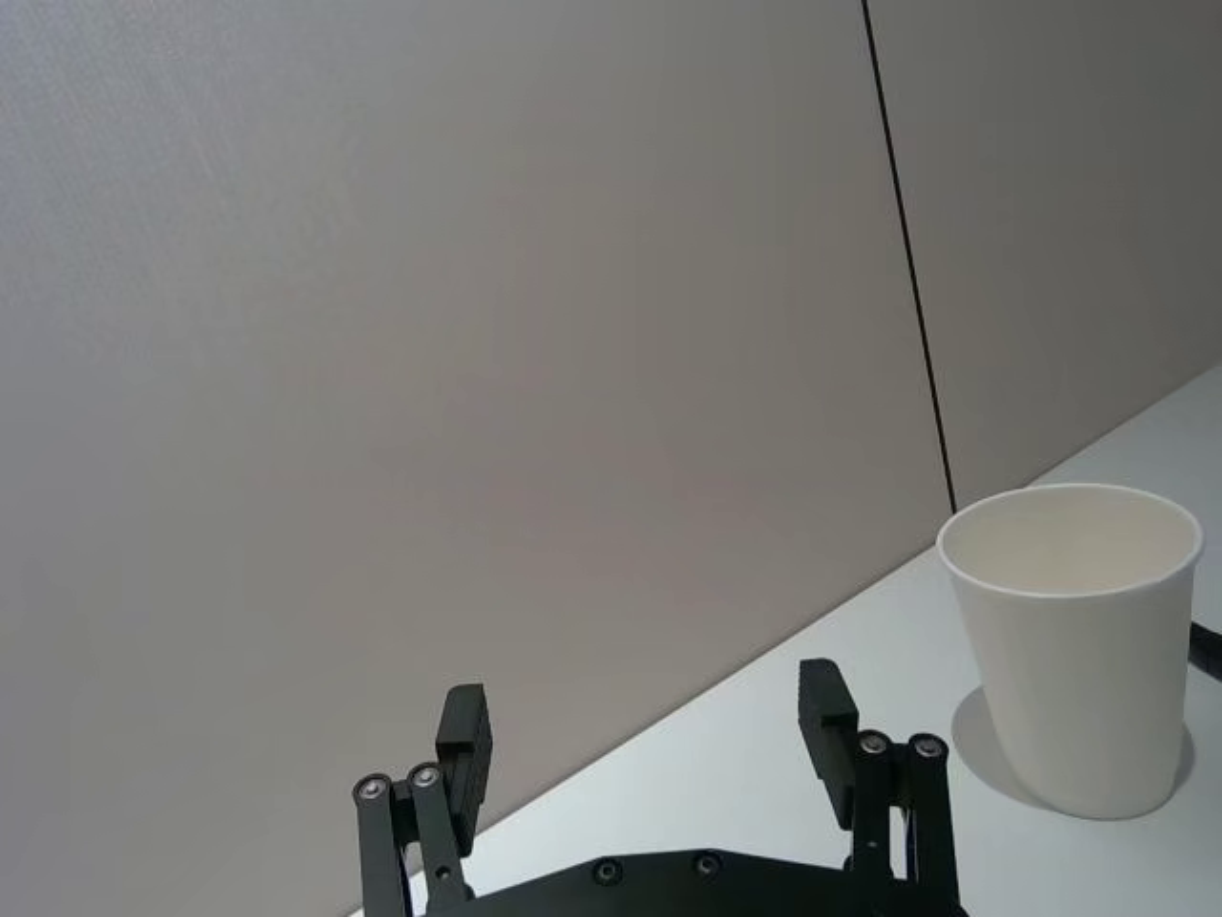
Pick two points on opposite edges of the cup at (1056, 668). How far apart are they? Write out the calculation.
True size ≈ 13.0 cm
Endpoints: (1042, 799), (1076, 483)
Size in pixels = sqrt((1076 - 1042)^2 + (799 - 483)^2) = 318 px
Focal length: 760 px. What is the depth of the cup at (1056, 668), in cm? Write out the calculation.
Depth = focal length * true size / size in pixels = 760 * 13.0 / 318 = 31.1 cm
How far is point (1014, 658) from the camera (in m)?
0.279
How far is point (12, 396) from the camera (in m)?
0.275
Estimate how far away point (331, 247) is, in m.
0.319
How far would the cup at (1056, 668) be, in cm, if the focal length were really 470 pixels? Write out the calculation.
Depth = focal length * true size / size in pixels = 470 * 13.0 / 318 = 19.2 cm
